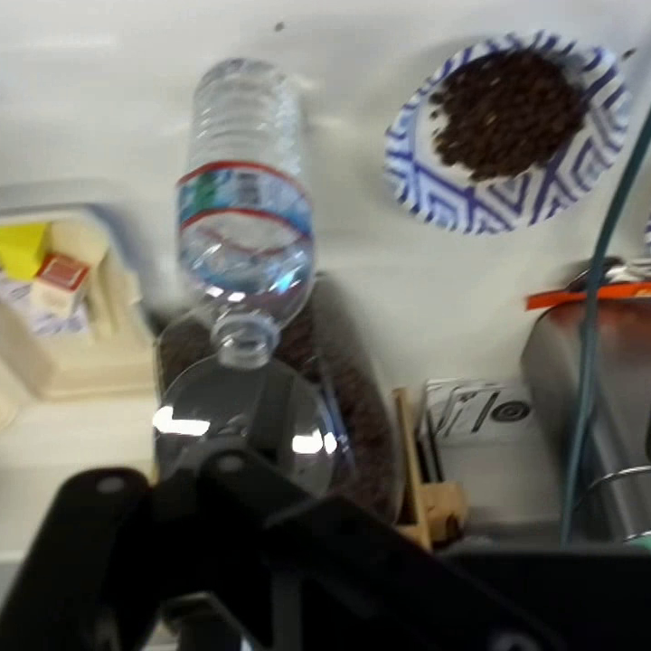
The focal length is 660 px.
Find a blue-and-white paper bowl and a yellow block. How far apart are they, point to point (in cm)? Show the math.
Blue-and-white paper bowl: at (491, 206), depth ≈ 45.7 cm
Yellow block: at (17, 240), depth ≈ 44.3 cm
Offset in the image plane ≈ 32.0 cm
Depth offset = 45.7 − 44.3 = 1.4 cm
Straight-line distance = √(offset in the image plane² + depth offset²) = √(32.0² + 1.4²) = 32.0 cm
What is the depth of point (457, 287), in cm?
56.2
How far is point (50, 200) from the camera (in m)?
0.448
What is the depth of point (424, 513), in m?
0.580
